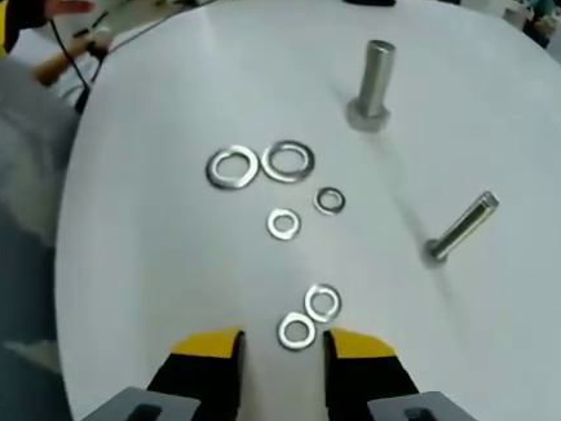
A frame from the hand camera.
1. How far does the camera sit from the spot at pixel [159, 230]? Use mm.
153 millimetres or so.
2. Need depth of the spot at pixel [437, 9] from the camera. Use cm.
I'd estimate 41.1 centimetres.
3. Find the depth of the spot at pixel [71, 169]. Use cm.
The camera is 18.6 centimetres from the spot at pixel [71, 169].
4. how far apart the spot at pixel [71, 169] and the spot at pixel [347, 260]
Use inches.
9.0 inches
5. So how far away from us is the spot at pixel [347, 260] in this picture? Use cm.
Around 14.0 centimetres.
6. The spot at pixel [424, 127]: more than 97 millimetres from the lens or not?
Yes.
